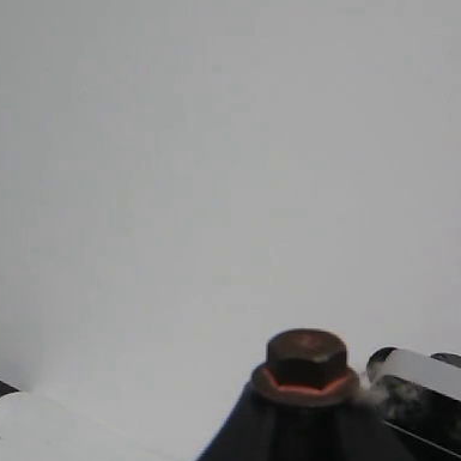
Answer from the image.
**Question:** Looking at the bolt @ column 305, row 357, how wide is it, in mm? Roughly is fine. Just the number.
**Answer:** 15

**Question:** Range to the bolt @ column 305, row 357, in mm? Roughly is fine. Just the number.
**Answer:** 105

